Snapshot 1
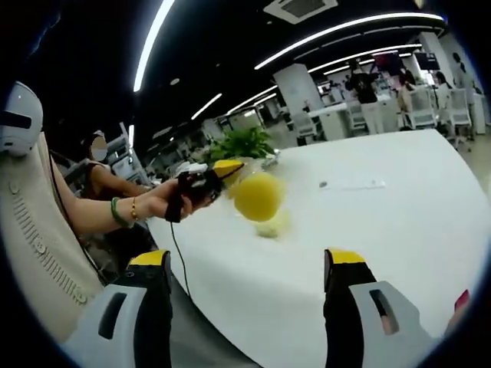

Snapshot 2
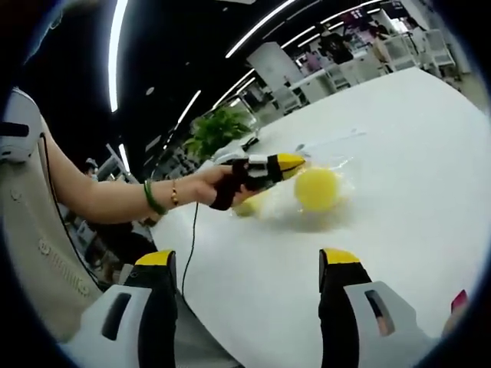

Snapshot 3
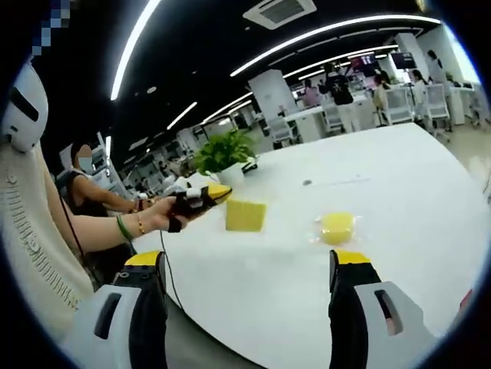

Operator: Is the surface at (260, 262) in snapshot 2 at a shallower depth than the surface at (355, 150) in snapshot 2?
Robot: Yes
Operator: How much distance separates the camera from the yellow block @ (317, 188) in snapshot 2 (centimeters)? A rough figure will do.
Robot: Approx. 26 centimeters
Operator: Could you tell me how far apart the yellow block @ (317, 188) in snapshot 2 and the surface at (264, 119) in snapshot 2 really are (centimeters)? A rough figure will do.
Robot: Approx. 557 centimeters
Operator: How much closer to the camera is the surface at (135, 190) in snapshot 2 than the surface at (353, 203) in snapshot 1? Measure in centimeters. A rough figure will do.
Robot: 15 centimeters
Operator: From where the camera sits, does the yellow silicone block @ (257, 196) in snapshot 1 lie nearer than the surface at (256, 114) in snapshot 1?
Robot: Yes
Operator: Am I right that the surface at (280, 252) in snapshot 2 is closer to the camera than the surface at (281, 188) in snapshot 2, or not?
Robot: Yes
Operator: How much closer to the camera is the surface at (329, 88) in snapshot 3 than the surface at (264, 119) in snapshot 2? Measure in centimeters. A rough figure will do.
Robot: 325 centimeters
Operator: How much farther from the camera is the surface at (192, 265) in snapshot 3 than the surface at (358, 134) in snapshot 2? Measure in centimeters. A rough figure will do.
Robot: 10 centimeters
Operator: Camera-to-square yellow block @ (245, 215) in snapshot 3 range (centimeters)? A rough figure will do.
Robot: Approx. 34 centimeters
